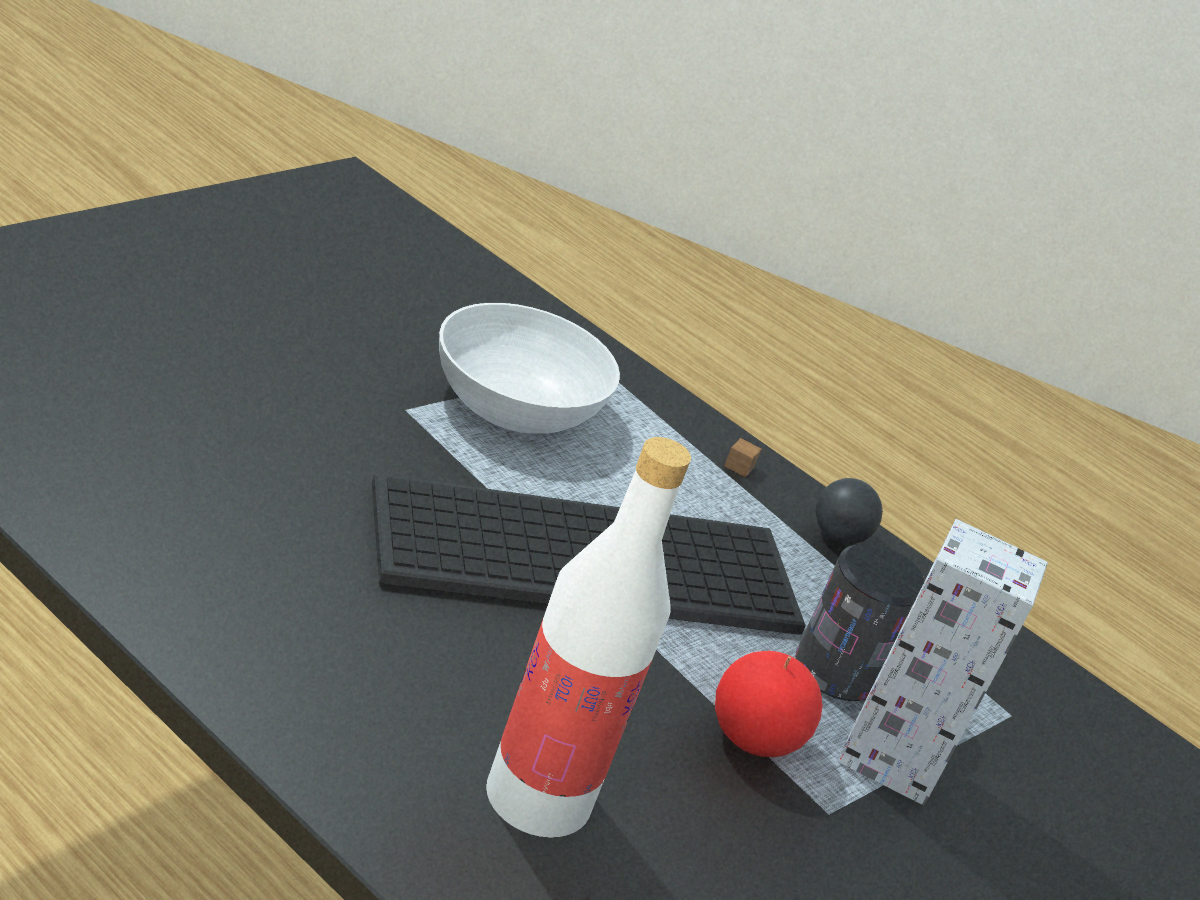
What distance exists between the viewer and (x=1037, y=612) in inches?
126.77

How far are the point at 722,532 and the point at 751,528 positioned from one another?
32 mm

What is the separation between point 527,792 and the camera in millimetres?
1167

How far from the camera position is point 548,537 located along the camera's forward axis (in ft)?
4.722

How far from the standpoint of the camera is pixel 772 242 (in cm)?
404.1

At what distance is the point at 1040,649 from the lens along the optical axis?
5.047ft

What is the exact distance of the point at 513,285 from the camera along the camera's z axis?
1810 millimetres

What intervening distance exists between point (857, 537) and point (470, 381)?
1.222ft

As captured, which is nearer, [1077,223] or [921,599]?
[921,599]

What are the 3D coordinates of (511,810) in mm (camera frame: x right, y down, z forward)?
(-60, 245, 1181)

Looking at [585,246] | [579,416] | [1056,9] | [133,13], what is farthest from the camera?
[133,13]

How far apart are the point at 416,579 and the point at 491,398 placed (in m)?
0.226

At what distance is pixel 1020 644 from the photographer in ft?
5.039

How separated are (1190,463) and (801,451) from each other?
1.018m

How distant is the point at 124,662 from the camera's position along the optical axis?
4.011 ft

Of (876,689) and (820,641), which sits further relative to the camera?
(820,641)

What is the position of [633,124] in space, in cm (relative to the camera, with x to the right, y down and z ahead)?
(7.7, -74.8, 400.0)
